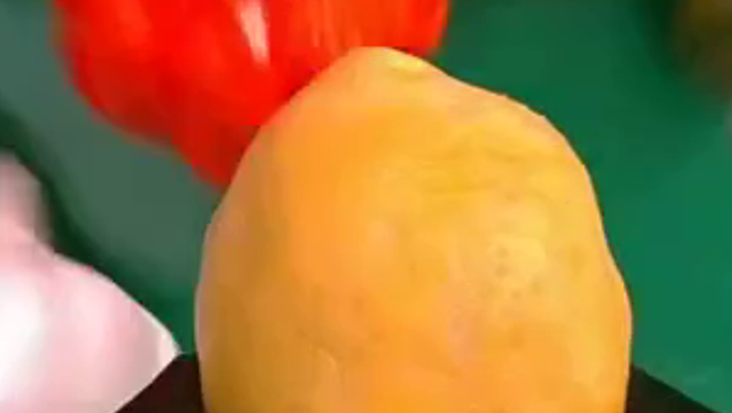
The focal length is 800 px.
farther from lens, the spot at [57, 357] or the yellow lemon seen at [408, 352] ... the spot at [57, 357]
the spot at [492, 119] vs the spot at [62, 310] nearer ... the spot at [492, 119]
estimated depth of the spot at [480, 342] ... 7.6 centimeters
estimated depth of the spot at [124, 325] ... 16.2 centimeters
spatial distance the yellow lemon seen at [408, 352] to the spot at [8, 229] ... 13.1 centimeters
